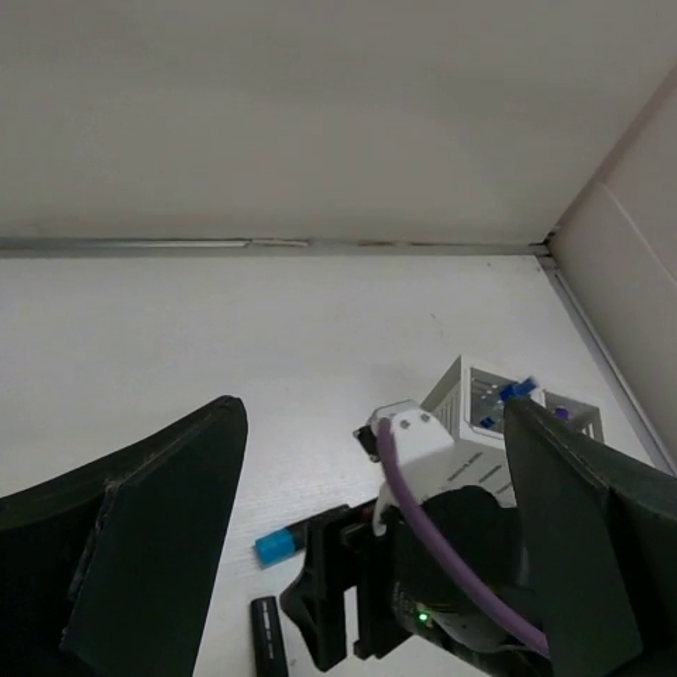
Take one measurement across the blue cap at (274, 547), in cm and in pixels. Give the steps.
Actual size ~ 3.7 cm
Opposite edges: (257, 555), (293, 539)
Size in the image = sqrt((293 - 257)**2 + (555 - 539)**2) = 39 px
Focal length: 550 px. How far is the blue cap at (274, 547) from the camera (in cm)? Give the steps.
Distance = focal length * actual size / size in the image = 550 * 3.7 / 39 = 52.2 cm
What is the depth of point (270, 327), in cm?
69.6
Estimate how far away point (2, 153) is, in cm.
55.4
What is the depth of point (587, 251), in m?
0.97
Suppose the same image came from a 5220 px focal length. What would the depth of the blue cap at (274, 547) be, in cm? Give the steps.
Distance = focal length * actual size / size in the image = 5220 * 3.7 / 39 = 495.2 cm
